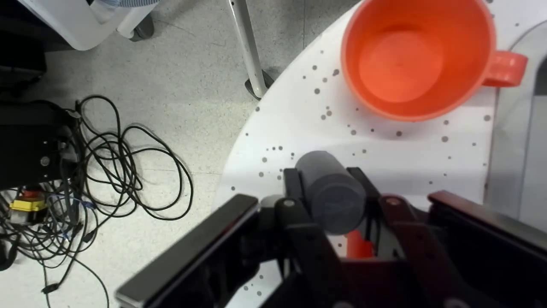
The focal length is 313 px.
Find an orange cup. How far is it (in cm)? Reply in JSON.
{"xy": [406, 60], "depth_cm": 16.4}
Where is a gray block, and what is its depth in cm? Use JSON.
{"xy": [337, 201], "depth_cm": 13.2}
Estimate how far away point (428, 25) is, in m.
0.154
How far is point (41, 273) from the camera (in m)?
1.054
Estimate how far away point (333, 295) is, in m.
0.073
